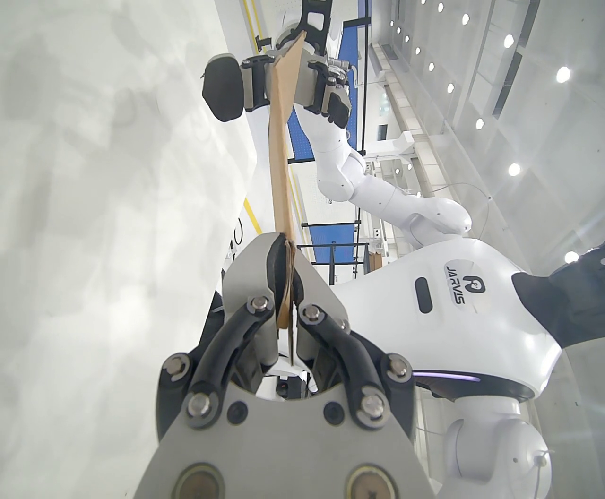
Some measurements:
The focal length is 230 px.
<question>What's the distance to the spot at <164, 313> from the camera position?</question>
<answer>12.7 in</answer>
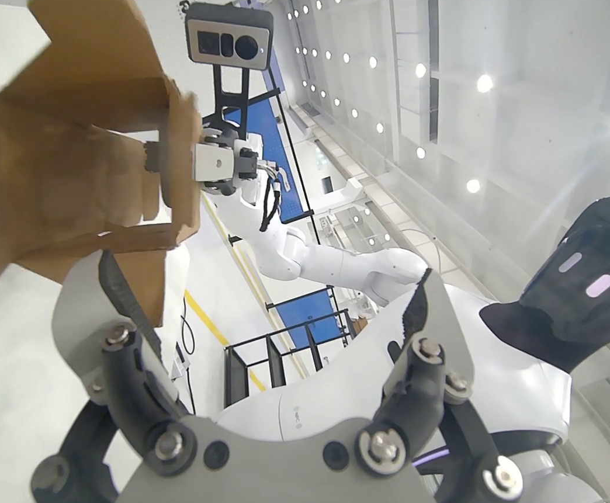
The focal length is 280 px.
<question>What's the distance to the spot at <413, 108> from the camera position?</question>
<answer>195.9 in</answer>
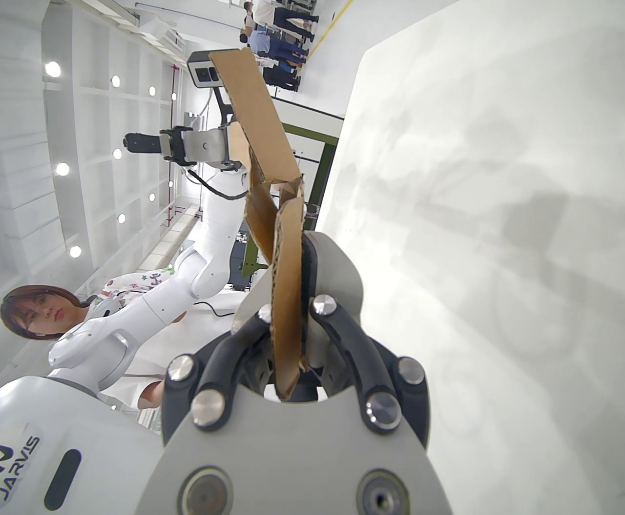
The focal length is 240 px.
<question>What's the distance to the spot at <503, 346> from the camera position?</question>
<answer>6.7 in</answer>
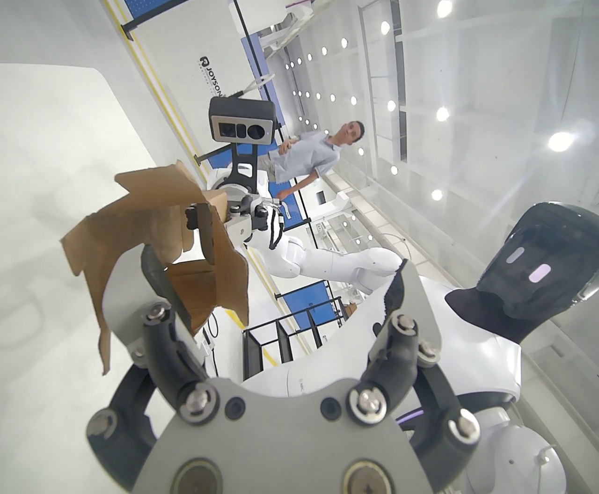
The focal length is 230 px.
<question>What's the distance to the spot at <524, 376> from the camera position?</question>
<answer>118.4 in</answer>
